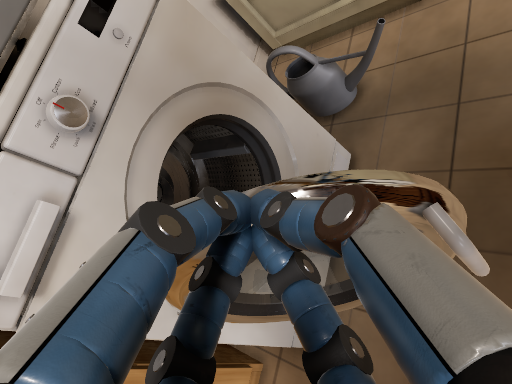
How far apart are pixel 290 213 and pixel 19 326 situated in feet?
1.54

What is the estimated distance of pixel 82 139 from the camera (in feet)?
1.51

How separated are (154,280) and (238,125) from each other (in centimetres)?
67.4

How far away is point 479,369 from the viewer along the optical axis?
0.159ft

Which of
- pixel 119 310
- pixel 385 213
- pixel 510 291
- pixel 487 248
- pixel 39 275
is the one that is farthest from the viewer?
pixel 487 248

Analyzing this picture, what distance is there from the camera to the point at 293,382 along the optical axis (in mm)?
897

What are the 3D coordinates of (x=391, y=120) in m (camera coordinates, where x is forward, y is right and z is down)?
(0.990, 0.425, -0.224)

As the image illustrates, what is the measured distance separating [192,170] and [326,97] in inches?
20.66

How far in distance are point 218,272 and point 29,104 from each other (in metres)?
0.41

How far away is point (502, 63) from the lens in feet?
2.71

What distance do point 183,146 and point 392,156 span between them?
0.66 metres

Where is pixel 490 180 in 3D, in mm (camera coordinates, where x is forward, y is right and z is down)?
(749, 557, -27)

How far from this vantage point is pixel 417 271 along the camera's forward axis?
0.07 meters

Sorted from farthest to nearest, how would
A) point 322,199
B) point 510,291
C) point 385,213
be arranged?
point 510,291
point 322,199
point 385,213

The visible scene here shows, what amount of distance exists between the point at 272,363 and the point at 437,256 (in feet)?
3.38

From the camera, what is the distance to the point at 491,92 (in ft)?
2.69

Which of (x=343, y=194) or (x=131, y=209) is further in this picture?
(x=131, y=209)

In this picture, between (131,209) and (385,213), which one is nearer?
(385,213)

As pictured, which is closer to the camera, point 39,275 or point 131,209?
point 39,275

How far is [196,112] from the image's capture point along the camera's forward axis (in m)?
0.62

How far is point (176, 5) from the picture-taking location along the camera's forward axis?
1.882ft

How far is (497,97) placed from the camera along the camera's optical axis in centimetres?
80.5

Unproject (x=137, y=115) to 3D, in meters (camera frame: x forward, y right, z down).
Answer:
(0.523, -0.197, -0.127)
